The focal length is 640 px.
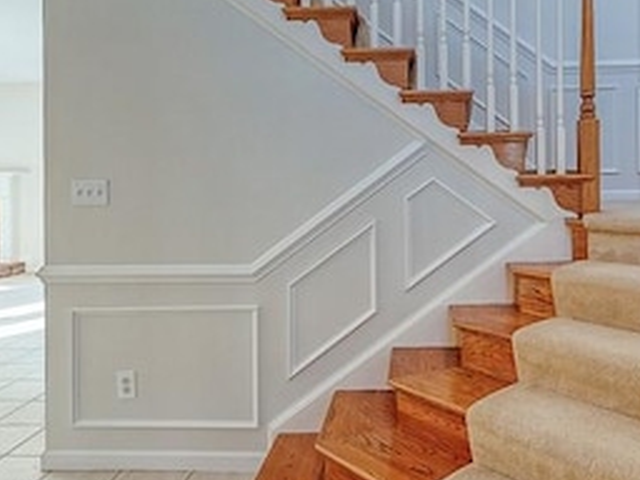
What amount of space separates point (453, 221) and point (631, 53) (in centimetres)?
195

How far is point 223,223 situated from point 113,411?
92 centimetres

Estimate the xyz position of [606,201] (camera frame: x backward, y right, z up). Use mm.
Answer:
(-3497, 1646, 230)

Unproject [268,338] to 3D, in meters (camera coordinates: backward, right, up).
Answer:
(-2.79, -0.19, -0.39)

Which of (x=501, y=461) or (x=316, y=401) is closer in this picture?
(x=501, y=461)

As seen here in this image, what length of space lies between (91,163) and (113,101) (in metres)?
0.28

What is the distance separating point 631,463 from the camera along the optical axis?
4.94 feet

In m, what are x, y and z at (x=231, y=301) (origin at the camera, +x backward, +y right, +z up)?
(-2.80, -0.35, -0.24)

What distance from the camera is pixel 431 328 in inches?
107

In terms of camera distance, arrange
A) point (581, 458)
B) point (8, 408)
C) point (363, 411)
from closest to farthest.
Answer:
point (581, 458) < point (363, 411) < point (8, 408)

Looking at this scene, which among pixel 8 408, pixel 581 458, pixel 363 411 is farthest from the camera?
pixel 8 408

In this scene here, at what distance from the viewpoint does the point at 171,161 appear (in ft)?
9.08

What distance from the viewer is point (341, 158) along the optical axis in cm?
268

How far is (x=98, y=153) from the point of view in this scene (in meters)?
2.79

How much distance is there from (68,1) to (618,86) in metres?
3.03

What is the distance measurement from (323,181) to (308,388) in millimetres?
871

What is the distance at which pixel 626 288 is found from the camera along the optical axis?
1.97 meters

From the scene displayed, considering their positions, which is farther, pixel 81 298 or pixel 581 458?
pixel 81 298

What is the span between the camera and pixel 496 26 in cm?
337

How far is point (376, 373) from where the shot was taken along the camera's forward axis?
2760 mm

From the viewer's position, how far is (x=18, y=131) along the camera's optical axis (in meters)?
8.79

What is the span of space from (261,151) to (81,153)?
2.46 ft

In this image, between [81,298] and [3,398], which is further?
[3,398]
